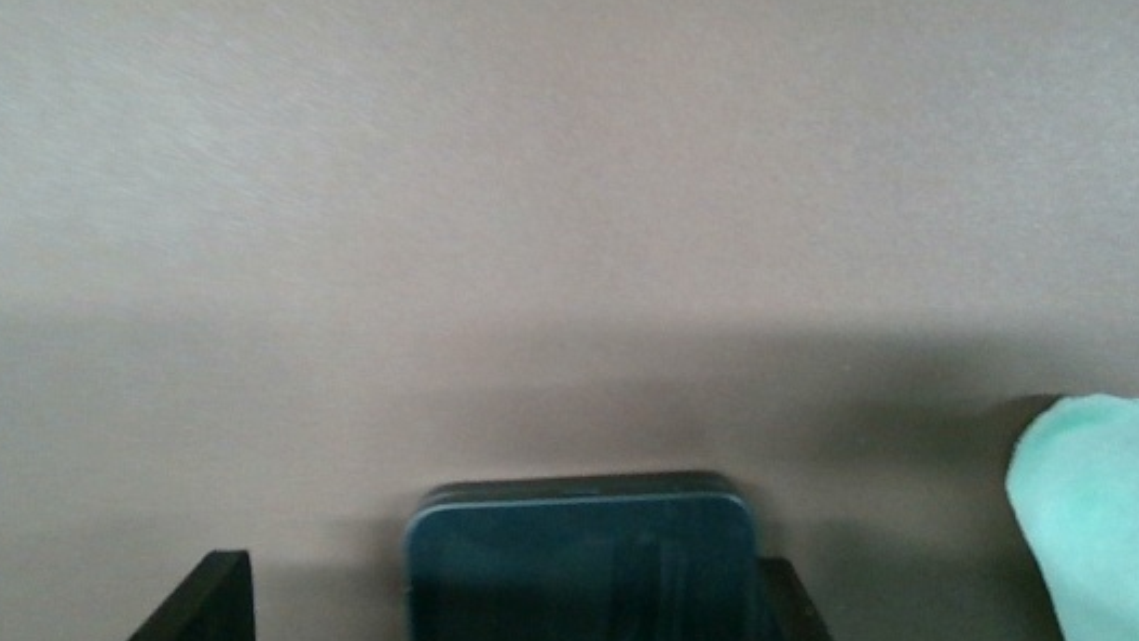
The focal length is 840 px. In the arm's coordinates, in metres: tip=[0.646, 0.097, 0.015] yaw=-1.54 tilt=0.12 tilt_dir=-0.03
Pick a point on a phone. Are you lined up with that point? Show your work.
Phone: at (579, 616)
Going straight down, the gripper lands at: (508, 562)
Error right in the image ≈ 0.014 m
Error up in the image ≈ -0.011 m
Image right, in the arm's axes = (cos(yaw), sin(yaw)) = (cos(-1.54), sin(-1.54)) = (0.031, -1.000)
Image up, in the arm's axes = (-sin(yaw), cos(yaw)) = (1.000, 0.031)
Move = error right * image right + error up * image up = 0.014 * (0.031, -1.000) + (-0.011) * (1.000, 0.031) = (-0.011, -0.014) m
Goal = tip + move = (0.646, 0.097) + (-0.011, -0.014) = (0.635, 0.083) m
Length of the move = sqrt((-0.011)^2 + (-0.014)^2) = 0.018 m
Lined up (within 0.02 m)? 0.018 < 0.02, so yes
